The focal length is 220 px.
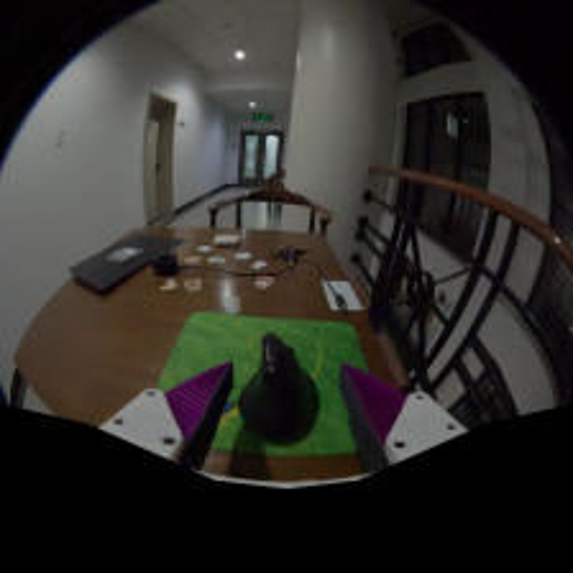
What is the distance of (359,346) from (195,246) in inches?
18.94

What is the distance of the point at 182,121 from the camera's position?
108.74 inches

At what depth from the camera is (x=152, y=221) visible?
3.127m

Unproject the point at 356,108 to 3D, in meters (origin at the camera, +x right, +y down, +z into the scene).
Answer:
(0.463, -1.173, 1.071)

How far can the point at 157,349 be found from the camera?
0.864 feet

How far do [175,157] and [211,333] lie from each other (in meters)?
3.956

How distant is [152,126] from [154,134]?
0.174m

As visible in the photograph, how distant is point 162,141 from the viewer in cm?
262.5

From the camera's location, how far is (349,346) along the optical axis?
0.306 m

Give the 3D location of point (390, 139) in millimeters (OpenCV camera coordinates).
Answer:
(774, -1098, 1274)

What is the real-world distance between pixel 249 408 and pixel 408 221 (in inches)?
40.19

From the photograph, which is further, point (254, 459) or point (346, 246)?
point (346, 246)

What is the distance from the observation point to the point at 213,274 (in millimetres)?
450

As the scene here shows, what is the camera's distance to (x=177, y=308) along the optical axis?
1.136 ft

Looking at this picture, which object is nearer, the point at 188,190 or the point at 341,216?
the point at 341,216

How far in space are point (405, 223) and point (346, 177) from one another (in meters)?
0.630

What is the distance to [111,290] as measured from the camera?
0.358 metres

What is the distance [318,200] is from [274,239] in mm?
982

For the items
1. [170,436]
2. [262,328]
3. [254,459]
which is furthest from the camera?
[262,328]

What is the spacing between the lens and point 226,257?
528 millimetres

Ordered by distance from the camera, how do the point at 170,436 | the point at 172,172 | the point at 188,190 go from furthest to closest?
the point at 188,190, the point at 172,172, the point at 170,436

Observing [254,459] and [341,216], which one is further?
[341,216]

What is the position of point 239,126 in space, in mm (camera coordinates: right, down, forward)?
(-1468, -4893, 5484)
